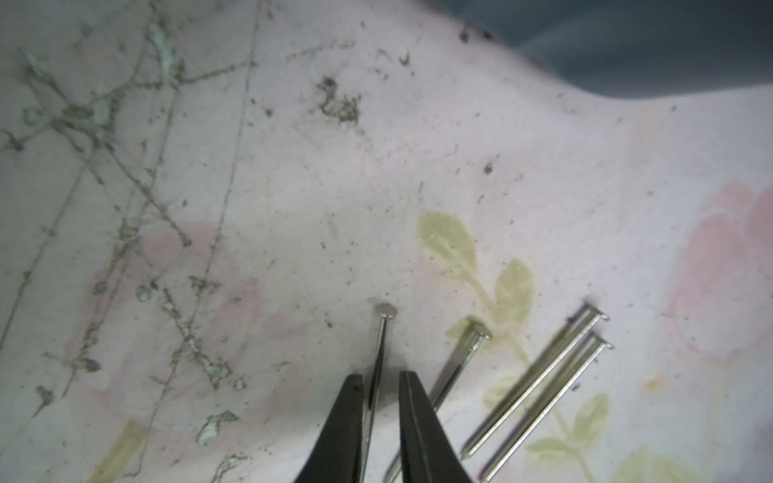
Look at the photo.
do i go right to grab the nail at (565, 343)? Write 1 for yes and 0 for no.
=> 1
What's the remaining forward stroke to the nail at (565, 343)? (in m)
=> 0.009 meters more.
